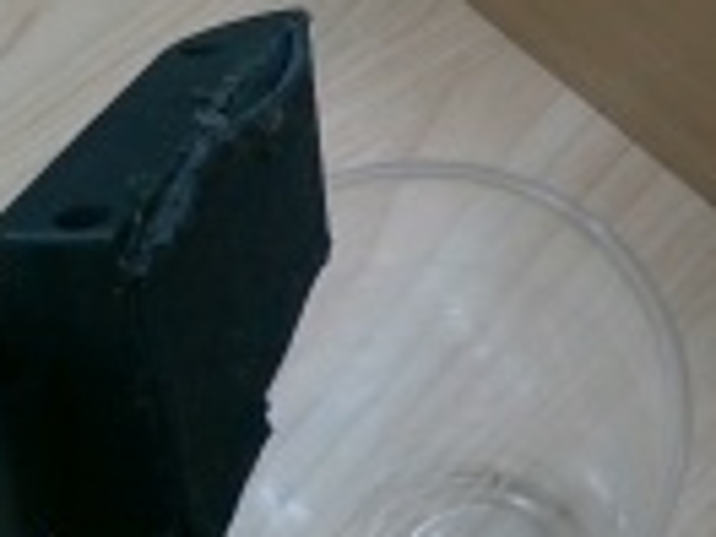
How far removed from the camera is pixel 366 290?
263mm

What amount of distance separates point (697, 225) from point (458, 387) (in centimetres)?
6.3

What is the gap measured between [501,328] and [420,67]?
74 mm

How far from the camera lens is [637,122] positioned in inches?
10.23

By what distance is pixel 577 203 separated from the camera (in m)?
0.263

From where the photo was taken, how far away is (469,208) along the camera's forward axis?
26.6 centimetres

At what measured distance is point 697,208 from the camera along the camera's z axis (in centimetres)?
25.5

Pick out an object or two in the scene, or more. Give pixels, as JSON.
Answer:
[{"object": "clear glass cup", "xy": [414, 458]}]

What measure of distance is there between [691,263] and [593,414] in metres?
0.041

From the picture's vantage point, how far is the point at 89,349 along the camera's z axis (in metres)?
0.079

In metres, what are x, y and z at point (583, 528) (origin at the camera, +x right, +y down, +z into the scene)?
(0.043, 0.049, 0.228)

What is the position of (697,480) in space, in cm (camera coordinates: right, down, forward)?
(6.6, 4.2, 22.8)

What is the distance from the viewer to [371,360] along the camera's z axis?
0.832ft

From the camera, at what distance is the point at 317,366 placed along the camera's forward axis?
10.08 inches
